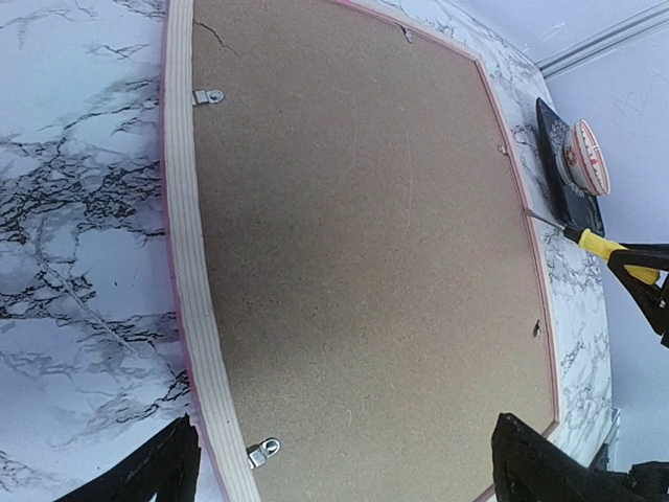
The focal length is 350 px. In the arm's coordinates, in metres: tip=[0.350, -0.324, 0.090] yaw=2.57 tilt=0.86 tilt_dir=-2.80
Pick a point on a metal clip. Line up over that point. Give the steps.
Metal clip: at (261, 452)
Spot straight below the gripper: (258, 402)
Error right in the picture ≈ 0.000 m
Error up in the picture ≈ -0.025 m
Picture right, in the arm's axes = (cos(yaw), sin(yaw)) = (cos(2.57), sin(2.57)) = (-0.841, 0.541)
Picture up, in the arm's axes = (-sin(yaw), cos(yaw)) = (-0.541, -0.841)
Move = error right × picture right + error up × picture up = 0.000 × (-0.841, 0.541) + (-0.025) × (-0.541, -0.841) = (0.014, 0.021) m
Target = tip + move = (0.350, -0.324) + (0.014, 0.021) = (0.364, -0.303) m
Distance to move = √(0.014² + 0.021²) = 0.025 m
Lined up already (within 0.02 m)? 0.025 ≥ 0.02, so no
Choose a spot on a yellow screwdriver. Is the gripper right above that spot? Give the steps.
Yellow screwdriver: at (586, 240)
Spot straight below the gripper: (258, 402)
Error right in the picture ≈ 0.264 m
Error up in the picture ≈ 0.100 m
Picture right, in the arm's axes = (cos(yaw), sin(yaw)) = (cos(2.57), sin(2.57)) = (-0.841, 0.541)
Picture up, in the arm's axes = (-sin(yaw), cos(yaw)) = (-0.541, -0.841)
Move = error right × picture right + error up × picture up = 0.264 × (-0.841, 0.541) + 0.100 × (-0.541, -0.841) = (-0.276, 0.059) m
Target = tip + move = (0.350, -0.324) + (-0.276, 0.059) = (0.074, -0.265) m
Distance to move = √((-0.276)² + 0.059²) = 0.282 m
Lined up (within 0.02 m)? 0.282 ≥ 0.02, so no
